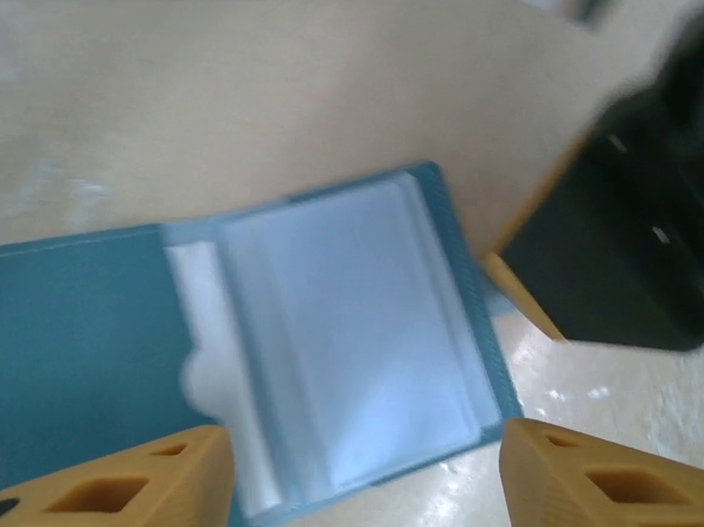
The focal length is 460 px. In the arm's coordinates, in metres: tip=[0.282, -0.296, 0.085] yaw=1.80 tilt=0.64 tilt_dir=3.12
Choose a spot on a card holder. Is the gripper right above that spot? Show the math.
Card holder: at (340, 358)
Where the gripper would land: (327, 404)
Error right in the image ≈ 0.004 m
Error up in the image ≈ 0.016 m
Image right, in the arm's axes = (cos(yaw), sin(yaw)) = (cos(1.80), sin(1.80)) = (-0.227, 0.974)
Image up, in the arm's axes = (-sin(yaw), cos(yaw)) = (-0.974, -0.227)
Move = error right × image right + error up × image up = 0.004 × (-0.227, 0.974) + 0.016 × (-0.974, -0.227) = (-0.016, 0.000) m
Goal = tip + move = (0.282, -0.296) + (-0.016, 0.000) = (0.266, -0.296) m
Length of the move = √((-0.016)² + 0.000²) = 0.016 m
Lined up (within 0.02 m)? 0.016 < 0.02, so yes
